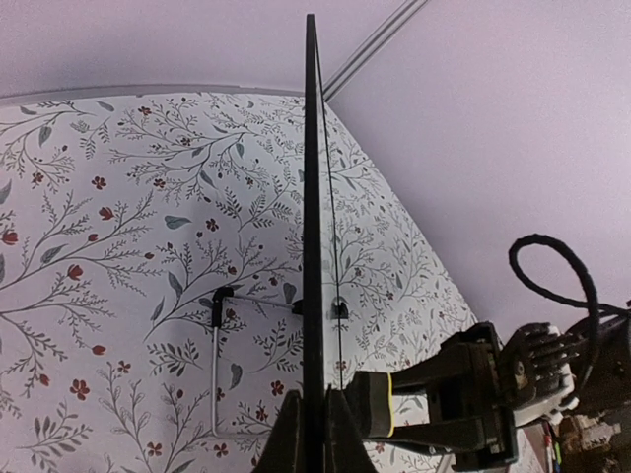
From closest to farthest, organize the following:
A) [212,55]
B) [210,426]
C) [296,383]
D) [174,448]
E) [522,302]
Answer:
1. [174,448]
2. [210,426]
3. [296,383]
4. [212,55]
5. [522,302]

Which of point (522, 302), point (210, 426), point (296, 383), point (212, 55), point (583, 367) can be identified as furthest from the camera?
point (522, 302)

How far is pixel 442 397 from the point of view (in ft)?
0.702

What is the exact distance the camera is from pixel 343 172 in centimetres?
65.5

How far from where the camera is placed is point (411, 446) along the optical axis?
18.0 centimetres

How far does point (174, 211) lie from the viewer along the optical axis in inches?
14.17

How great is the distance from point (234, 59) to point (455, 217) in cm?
58.1

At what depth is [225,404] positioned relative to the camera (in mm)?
283

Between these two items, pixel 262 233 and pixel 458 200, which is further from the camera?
pixel 458 200

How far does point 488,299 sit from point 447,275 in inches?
5.44

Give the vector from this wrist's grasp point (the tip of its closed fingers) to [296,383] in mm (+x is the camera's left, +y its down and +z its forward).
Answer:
(18, 115, 251)

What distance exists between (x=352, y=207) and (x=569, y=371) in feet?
1.671

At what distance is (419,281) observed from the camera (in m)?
0.630

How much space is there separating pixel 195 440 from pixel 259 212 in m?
0.294

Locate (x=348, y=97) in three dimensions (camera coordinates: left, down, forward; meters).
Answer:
(-0.093, -0.348, 0.815)

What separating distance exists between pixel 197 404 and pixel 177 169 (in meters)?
0.274

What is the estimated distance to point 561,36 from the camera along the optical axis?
0.484 meters

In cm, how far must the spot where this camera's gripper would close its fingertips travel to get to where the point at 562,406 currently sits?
13.8

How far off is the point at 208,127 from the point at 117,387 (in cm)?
37.5

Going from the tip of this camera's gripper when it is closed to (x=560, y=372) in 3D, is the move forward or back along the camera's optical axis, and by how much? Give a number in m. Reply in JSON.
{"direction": "forward", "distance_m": 0.019}

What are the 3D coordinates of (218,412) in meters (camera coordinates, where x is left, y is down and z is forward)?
(0.088, 0.168, 0.275)

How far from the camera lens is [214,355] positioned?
305mm

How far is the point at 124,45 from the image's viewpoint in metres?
0.348

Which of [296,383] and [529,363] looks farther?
[296,383]

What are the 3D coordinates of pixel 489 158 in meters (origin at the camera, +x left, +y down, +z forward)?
(-0.389, -0.163, 0.658)

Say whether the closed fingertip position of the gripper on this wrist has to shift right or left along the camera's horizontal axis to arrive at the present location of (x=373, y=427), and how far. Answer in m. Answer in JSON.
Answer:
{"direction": "right", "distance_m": 0.032}
